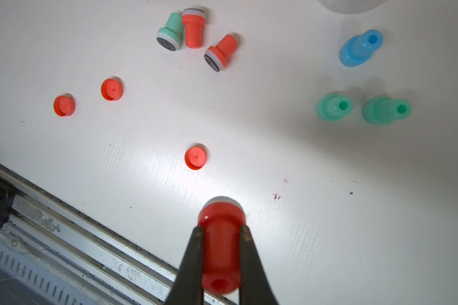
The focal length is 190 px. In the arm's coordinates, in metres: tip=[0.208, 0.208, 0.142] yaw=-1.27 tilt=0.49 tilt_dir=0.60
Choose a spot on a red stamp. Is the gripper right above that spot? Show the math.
Red stamp: pixel (219, 247)
Spot straight below the gripper: (239, 176)
Gap right in the image ≈ 0.001 m
Gap up in the image ≈ 0.006 m (as if seen from straight overhead; perspective puts the point's pixel below the landing spot)
Image right, in the arm's axes = (cos(yaw), sin(yaw)) = (cos(-1.27), sin(-1.27)) = (0.296, -0.955)
Image up, in the arm's axes = (-sin(yaw), cos(yaw)) = (0.955, 0.296)
Move = gap right × image right + gap up × image up = 0.001 × (0.296, -0.955) + 0.006 × (0.955, 0.296) = (0.006, 0.001) m
Target = tip + move = (0.208, 0.208) + (0.006, 0.001) = (0.214, 0.209) m
Length of the move = √(0.006² + 0.001²) = 0.006 m
Lined up (within 0.02 m)? 0.006 < 0.02, so yes
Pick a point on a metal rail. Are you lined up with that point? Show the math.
Metal rail: pixel (76, 217)
Spot straight below the gripper: (239, 176)
Gap right in the image ≈ -0.225 m
Gap up in the image ≈ -0.063 m
Image right, in the arm's axes = (cos(yaw), sin(yaw)) = (cos(-1.27), sin(-1.27)) = (0.296, -0.955)
Image up, in the arm's axes = (-sin(yaw), cos(yaw)) = (0.955, 0.296)
Move = gap right × image right + gap up × image up = -0.225 × (0.296, -0.955) + (-0.063) × (0.955, 0.296) = (-0.127, 0.196) m
Target = tip + move = (0.208, 0.208) + (-0.127, 0.196) = (0.081, 0.404) m
Length of the move = √((-0.127)² + 0.196²) = 0.234 m
Lined up (within 0.02 m)? 0.234 ≥ 0.02, so no
